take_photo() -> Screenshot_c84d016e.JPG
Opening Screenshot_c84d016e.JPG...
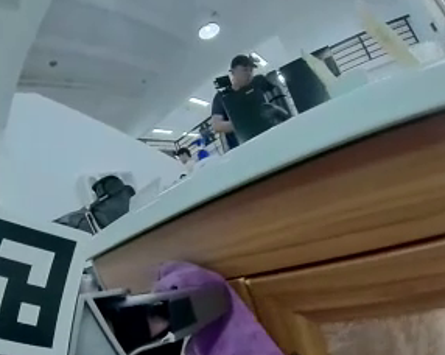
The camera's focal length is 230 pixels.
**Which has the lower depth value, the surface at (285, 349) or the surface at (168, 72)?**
the surface at (285, 349)

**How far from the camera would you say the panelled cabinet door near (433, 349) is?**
Somewhere near 0.107 m.

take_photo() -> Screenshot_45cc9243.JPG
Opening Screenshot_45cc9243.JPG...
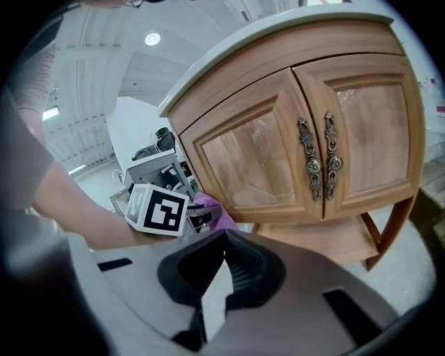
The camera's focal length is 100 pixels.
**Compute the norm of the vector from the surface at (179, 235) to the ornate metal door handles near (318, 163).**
Around 0.243 m, point to point.

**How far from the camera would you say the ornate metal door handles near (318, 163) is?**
The camera is 0.133 m from the ornate metal door handles near (318, 163).

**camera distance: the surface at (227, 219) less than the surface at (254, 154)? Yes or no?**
no

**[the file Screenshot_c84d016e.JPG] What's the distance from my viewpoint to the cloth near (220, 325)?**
Approximately 0.165 m.

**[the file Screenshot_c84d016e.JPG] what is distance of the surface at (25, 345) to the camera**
0.063 m, roughly.

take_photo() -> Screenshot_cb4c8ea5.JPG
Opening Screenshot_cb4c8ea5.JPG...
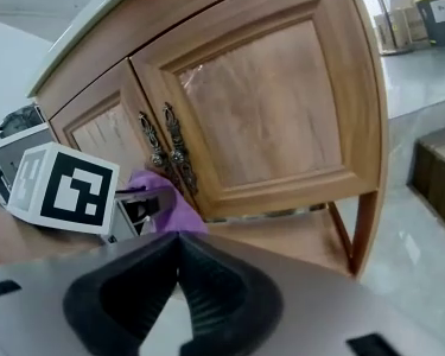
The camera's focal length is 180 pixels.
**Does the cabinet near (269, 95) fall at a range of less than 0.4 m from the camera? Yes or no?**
yes

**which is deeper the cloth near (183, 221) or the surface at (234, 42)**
The cloth near (183, 221) is farther.

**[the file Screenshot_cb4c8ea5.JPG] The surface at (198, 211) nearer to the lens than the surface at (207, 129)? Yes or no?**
no

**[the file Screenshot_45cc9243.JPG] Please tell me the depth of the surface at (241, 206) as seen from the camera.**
The camera is 0.258 m from the surface at (241, 206).

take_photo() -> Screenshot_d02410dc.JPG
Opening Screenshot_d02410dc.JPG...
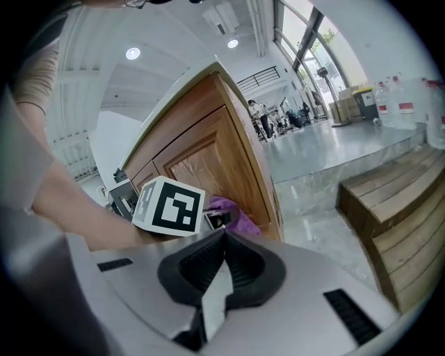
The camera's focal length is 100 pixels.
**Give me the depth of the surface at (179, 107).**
It's 0.199 m away.

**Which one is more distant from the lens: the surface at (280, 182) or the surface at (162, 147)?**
The surface at (280, 182) sits farther back.

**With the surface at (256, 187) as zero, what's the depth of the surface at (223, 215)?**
Something like -0.034 m.

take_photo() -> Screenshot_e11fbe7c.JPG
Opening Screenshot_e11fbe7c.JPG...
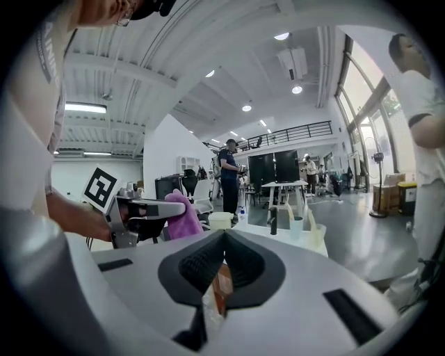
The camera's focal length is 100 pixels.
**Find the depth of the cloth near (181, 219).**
That's 0.196 m.

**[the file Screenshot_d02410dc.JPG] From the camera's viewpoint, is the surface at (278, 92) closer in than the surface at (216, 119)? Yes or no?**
no

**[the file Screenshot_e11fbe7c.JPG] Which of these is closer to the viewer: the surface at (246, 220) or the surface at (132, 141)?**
The surface at (246, 220), I think.

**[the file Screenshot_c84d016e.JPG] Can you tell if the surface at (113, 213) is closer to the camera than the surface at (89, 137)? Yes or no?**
yes

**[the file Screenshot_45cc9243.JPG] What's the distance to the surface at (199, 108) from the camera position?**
I'd say 0.191 m.

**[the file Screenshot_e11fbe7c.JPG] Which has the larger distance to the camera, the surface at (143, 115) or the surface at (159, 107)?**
That's the surface at (143, 115).

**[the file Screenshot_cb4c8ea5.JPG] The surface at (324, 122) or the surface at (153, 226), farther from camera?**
The surface at (153, 226), I'd say.

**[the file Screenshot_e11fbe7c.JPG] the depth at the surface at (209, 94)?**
Looks like 5.308 m.

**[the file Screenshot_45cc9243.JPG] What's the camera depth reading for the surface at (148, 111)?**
About 2.975 m.

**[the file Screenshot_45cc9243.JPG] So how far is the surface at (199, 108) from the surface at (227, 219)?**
Around 0.271 m.

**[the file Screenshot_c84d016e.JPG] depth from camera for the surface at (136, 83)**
Its depth is about 8.042 m.

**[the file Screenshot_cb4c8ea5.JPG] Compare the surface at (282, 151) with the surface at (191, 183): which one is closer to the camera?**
I'd say the surface at (282, 151).

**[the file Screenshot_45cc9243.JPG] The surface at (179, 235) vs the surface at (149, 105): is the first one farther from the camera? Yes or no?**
no

